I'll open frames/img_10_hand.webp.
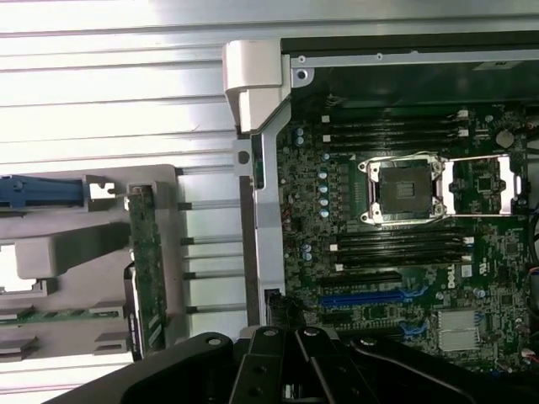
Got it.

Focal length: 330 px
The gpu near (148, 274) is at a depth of 0.315 metres.
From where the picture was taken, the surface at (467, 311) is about 0.365 metres away.
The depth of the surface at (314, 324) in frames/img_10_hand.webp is 0.367 metres.
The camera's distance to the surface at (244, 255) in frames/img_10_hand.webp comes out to 0.367 metres.
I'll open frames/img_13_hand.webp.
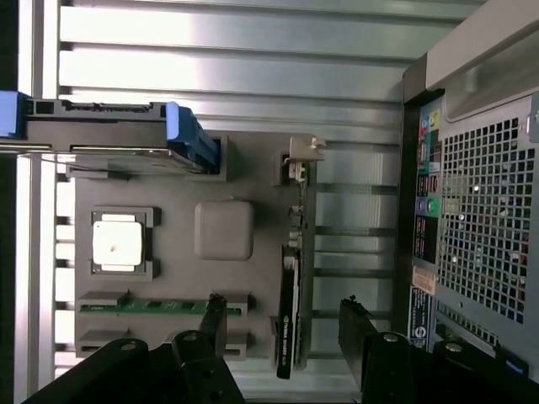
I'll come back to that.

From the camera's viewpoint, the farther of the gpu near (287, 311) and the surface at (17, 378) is the surface at (17, 378).
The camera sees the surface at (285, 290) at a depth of 0.231 metres.
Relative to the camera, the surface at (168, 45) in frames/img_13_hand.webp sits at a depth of 0.304 metres.
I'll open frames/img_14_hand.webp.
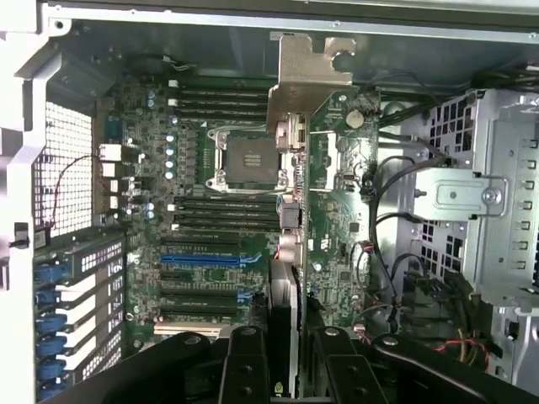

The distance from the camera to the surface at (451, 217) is 0.305 metres.
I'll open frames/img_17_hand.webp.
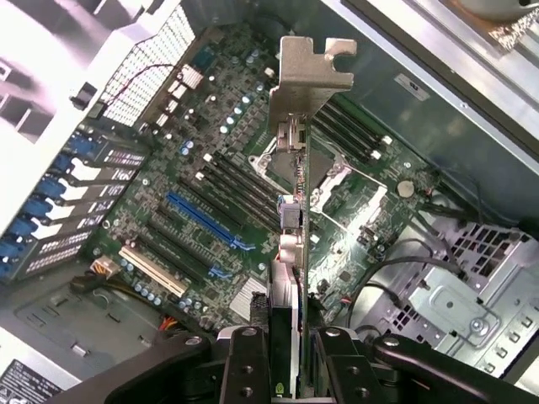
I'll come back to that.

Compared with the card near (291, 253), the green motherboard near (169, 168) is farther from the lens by 0.227 metres.
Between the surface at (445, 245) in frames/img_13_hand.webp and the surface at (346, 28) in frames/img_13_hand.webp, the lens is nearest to the surface at (445, 245) in frames/img_13_hand.webp.
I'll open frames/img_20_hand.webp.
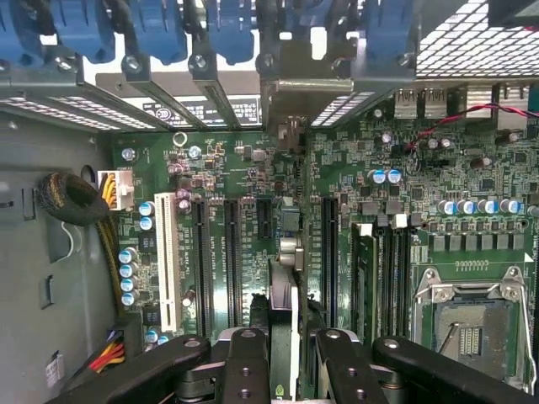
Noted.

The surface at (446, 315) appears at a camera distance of 0.218 metres.
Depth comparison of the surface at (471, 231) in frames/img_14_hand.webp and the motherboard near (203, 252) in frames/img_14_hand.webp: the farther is the motherboard near (203, 252) in frames/img_14_hand.webp.
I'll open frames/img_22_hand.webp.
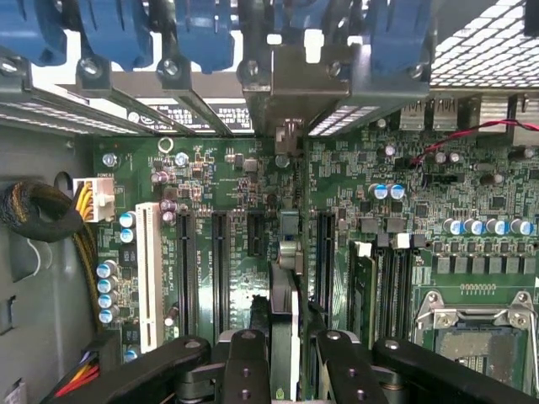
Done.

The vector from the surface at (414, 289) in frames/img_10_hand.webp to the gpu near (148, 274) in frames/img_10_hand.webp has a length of 0.284 metres.
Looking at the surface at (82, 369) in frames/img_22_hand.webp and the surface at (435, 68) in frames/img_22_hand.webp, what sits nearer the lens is the surface at (435, 68) in frames/img_22_hand.webp.
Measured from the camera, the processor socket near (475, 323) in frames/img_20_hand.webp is 0.219 metres away.
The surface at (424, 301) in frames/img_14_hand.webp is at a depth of 0.320 metres.
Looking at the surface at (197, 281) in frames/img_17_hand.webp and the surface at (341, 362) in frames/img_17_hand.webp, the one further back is the surface at (197, 281) in frames/img_17_hand.webp.
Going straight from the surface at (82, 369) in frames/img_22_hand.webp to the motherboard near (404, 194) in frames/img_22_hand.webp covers 0.202 metres.
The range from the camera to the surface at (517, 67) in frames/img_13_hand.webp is 0.180 metres.
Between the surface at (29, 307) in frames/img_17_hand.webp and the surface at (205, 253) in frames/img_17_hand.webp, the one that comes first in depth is the surface at (29, 307) in frames/img_17_hand.webp.
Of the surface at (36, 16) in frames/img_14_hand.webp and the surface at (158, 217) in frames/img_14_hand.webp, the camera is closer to the surface at (36, 16) in frames/img_14_hand.webp.
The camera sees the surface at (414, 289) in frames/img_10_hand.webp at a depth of 0.367 metres.
